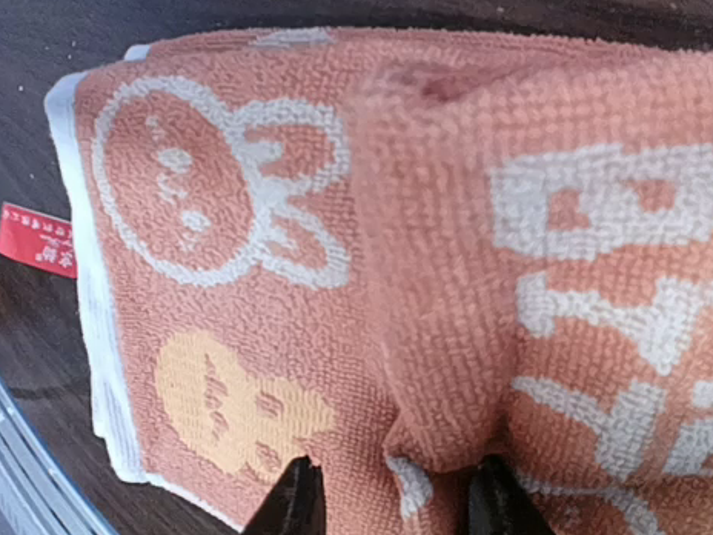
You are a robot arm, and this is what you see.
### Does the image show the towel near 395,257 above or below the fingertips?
Above.

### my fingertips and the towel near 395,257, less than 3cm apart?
No.

